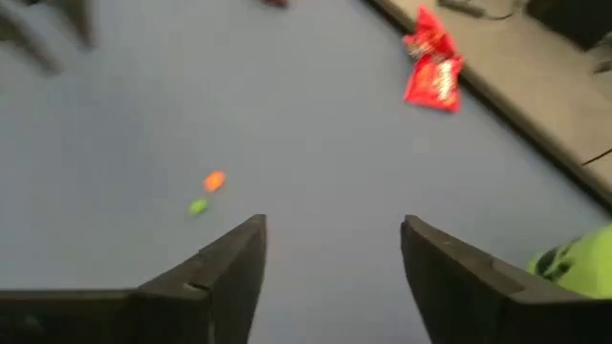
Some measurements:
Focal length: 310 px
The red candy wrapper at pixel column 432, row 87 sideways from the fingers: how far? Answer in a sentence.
The lateral move that lines the hand up with the red candy wrapper at pixel column 432, row 87 is 15.3 centimetres to the right.
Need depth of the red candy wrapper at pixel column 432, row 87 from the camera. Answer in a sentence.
Along the camera's viewing axis, the red candy wrapper at pixel column 432, row 87 is 40.6 centimetres out.
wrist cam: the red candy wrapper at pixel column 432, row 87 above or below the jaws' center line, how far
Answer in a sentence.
On the wrist cam picture, the red candy wrapper at pixel column 432, row 87 is away from where the fingers aim, vertically, by 1.9 centimetres up.
